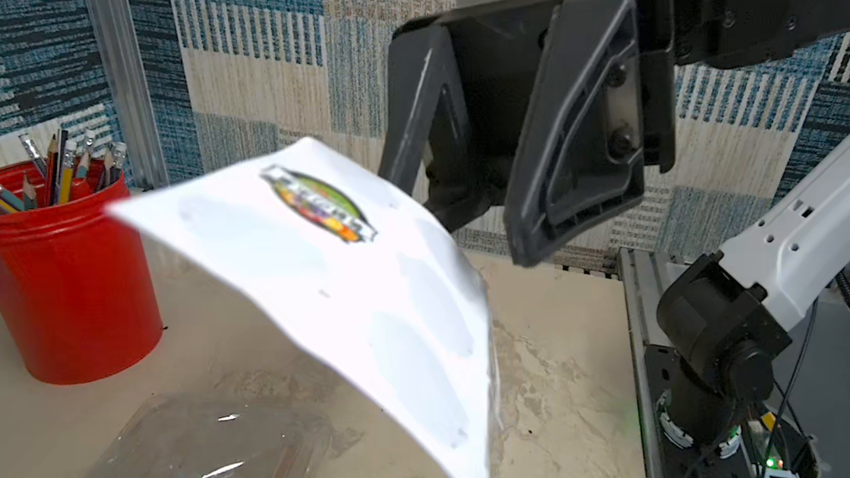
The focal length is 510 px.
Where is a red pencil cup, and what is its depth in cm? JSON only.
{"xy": [59, 259], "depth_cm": 39.0}
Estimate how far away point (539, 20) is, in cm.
16.6
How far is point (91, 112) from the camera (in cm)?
70.5
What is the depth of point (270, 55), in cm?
68.7
